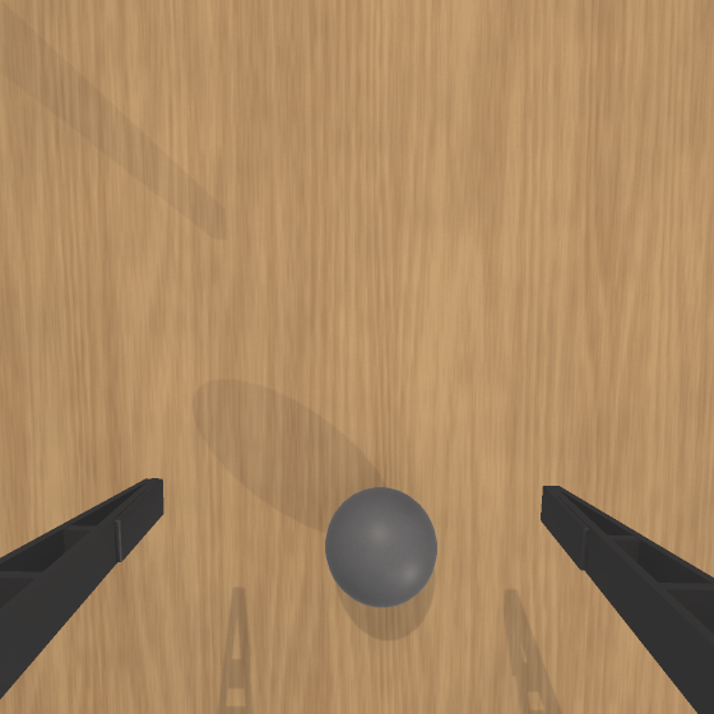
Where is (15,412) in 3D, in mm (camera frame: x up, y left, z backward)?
(-23, 143, -202)

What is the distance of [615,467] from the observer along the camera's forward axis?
19.8 centimetres

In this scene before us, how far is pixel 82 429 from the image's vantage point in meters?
0.20

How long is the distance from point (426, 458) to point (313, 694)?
0.12m

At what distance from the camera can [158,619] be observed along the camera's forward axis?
0.681 ft

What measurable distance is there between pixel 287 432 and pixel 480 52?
16.9 cm

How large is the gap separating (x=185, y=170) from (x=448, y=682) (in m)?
0.24

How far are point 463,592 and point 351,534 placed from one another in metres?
0.07

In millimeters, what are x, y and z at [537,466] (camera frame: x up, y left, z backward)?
(-45, -74, -199)

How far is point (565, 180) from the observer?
0.19 m

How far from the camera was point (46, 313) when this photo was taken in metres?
0.20

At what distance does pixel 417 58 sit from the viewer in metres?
0.19

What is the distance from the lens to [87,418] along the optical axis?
0.662 feet

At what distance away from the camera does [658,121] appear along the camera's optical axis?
0.19 metres
